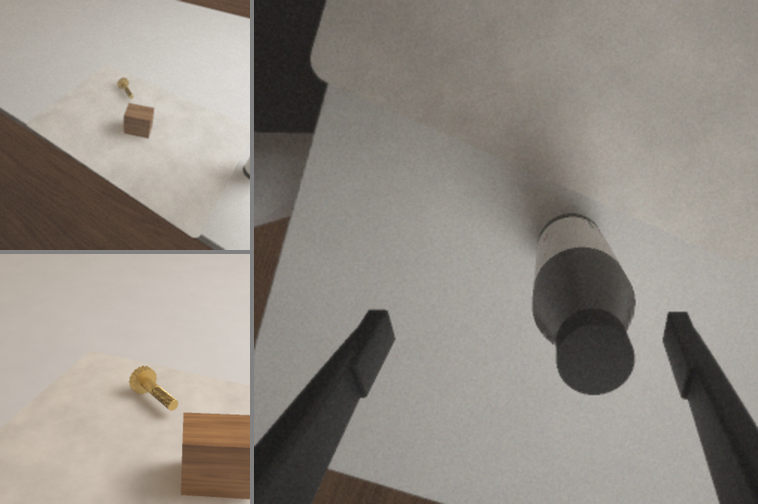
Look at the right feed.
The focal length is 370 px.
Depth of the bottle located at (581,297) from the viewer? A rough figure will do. 0.16 metres
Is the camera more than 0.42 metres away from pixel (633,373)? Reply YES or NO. NO
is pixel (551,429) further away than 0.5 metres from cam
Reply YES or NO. NO
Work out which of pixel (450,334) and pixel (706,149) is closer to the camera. pixel (706,149)
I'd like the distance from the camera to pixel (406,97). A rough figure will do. 0.27 metres
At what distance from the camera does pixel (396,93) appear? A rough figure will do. 0.27 metres
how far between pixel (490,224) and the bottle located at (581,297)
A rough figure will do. 0.15 metres
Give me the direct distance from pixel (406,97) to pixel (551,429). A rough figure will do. 0.30 metres
